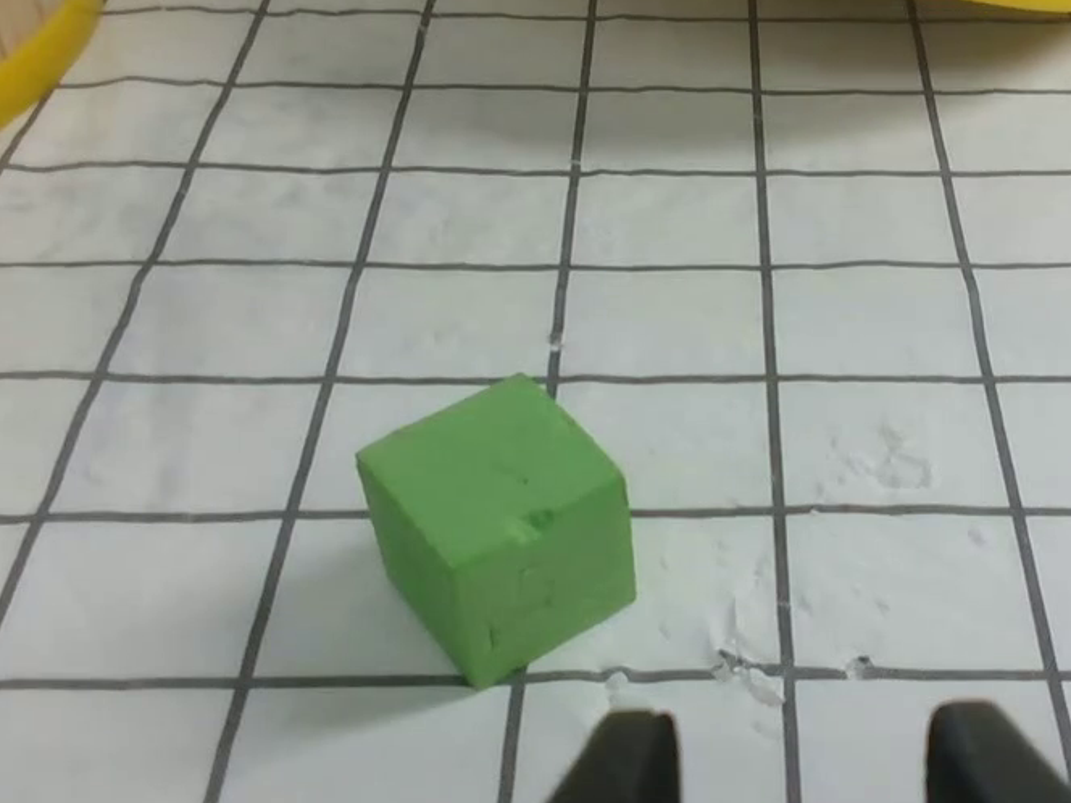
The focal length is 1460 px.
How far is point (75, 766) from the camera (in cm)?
25.1
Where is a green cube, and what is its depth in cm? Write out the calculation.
Location: (500, 523)
Opposite edges: (438, 412), (572, 638)
Size in the image = sqrt((572 - 438)**2 + (638 - 412)**2) = 263 px
Real size ~ 4.8 cm
Distance from the camera = focal length * real size / size in the image = 1460 * 4.8 / 263 = 26.6 cm
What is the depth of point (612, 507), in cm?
25.4
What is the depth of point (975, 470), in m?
0.306
